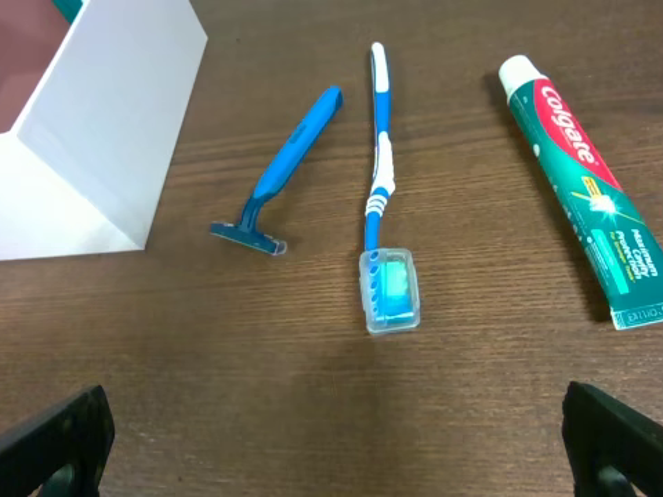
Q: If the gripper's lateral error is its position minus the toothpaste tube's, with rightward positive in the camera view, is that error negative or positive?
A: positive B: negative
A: B
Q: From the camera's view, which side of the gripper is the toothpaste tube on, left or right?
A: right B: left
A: A
